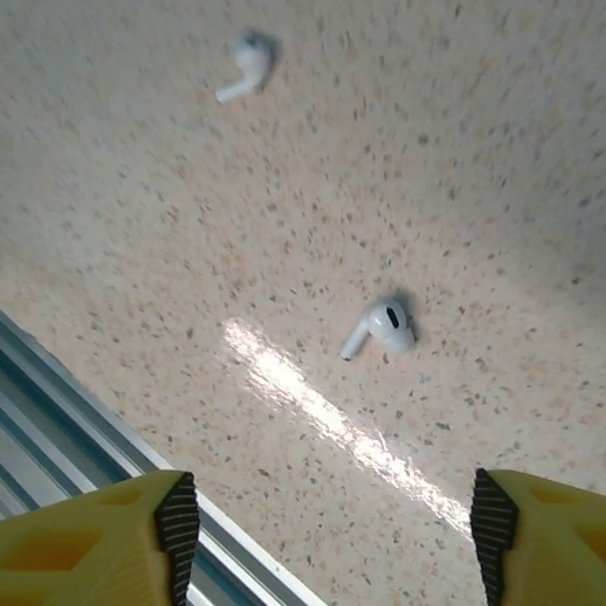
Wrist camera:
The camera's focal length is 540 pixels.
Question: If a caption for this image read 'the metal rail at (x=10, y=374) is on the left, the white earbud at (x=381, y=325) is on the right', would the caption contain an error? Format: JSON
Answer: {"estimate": "no"}

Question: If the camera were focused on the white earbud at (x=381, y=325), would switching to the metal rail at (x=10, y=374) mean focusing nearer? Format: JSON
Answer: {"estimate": "no"}

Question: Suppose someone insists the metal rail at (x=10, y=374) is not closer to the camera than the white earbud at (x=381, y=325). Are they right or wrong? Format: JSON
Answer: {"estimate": "right"}

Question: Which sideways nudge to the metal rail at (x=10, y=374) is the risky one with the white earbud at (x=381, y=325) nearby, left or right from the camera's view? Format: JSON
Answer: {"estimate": "right"}

